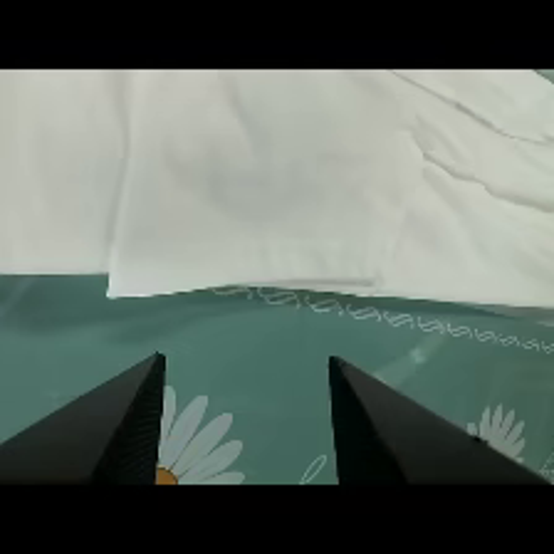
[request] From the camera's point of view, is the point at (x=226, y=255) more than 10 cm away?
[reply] yes
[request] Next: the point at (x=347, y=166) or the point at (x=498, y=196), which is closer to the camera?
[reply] the point at (x=347, y=166)
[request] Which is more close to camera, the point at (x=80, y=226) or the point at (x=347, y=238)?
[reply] the point at (x=80, y=226)
